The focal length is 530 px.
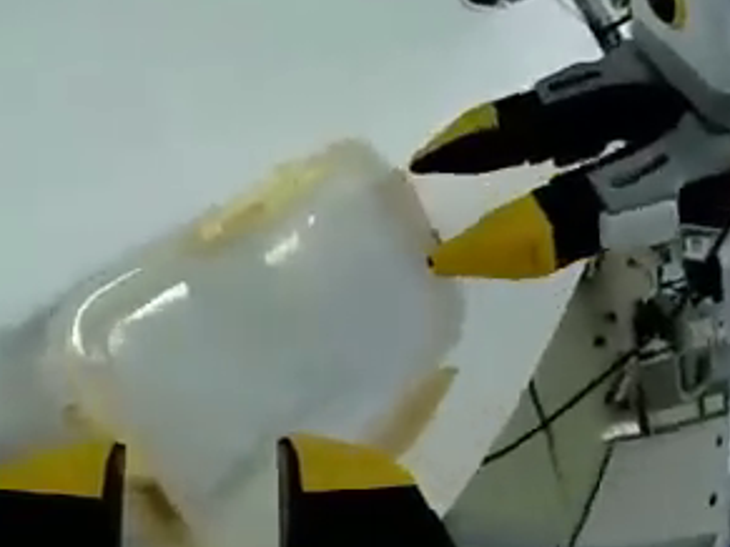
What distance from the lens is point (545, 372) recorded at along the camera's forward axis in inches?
85.43

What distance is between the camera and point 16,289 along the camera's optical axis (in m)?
0.174

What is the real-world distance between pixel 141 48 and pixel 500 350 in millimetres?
340

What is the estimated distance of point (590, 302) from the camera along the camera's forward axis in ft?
9.073

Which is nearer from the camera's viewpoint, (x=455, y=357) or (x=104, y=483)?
(x=104, y=483)

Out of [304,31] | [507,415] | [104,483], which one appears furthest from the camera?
[507,415]

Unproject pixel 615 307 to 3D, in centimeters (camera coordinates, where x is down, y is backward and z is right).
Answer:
(25.9, -308.6, 159.6)

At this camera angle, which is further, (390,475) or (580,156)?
(580,156)

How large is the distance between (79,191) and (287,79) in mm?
168

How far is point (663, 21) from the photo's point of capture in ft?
0.571

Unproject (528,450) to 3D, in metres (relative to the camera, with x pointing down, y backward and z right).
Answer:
(0.692, -1.942, 0.664)

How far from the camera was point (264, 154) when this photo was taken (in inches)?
11.43

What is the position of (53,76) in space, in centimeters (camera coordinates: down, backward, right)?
(-9.0, -20.4, -14.2)

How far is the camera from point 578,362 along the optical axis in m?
2.455

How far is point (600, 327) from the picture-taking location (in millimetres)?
2819

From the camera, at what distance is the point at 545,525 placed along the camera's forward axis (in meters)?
1.945

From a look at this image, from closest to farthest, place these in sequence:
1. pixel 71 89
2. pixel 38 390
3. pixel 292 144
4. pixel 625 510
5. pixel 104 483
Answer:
pixel 104 483 → pixel 38 390 → pixel 71 89 → pixel 292 144 → pixel 625 510

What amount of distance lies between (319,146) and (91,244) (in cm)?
16.5

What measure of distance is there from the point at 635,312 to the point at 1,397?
3.743 meters

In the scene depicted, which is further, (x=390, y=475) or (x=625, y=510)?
(x=625, y=510)

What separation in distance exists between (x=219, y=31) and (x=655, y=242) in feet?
0.870

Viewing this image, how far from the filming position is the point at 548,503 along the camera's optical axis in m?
1.995

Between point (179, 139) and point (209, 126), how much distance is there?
2.2 cm
